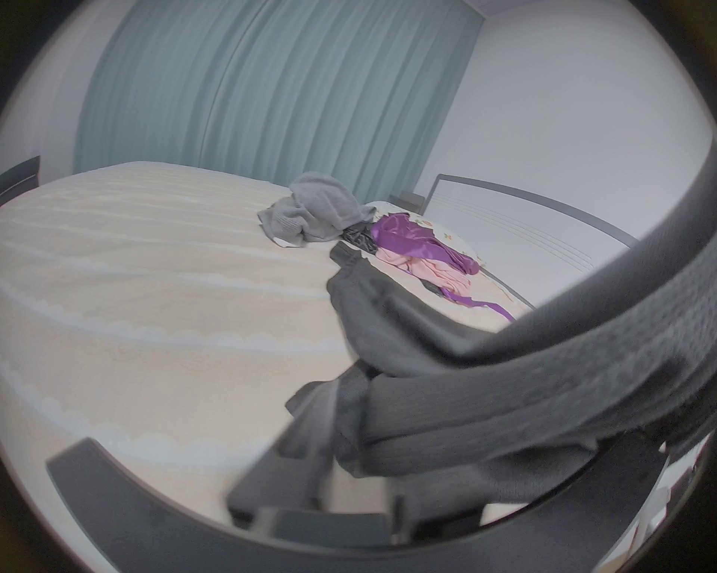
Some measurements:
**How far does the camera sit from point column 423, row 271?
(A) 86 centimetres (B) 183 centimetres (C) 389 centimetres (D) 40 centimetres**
D

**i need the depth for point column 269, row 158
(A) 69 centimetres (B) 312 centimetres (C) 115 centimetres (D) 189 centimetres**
C

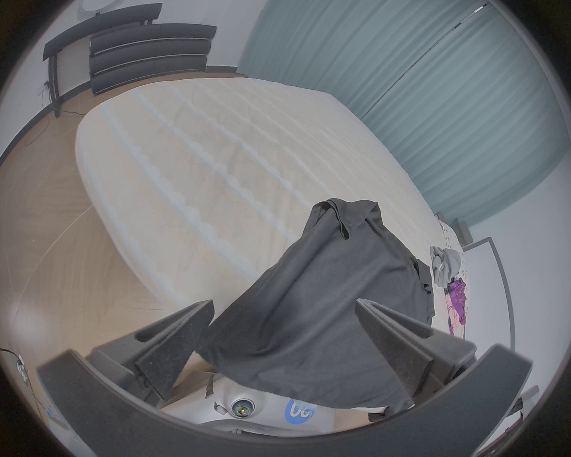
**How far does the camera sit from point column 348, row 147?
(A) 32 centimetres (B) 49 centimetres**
B

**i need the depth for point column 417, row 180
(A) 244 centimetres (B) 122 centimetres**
B

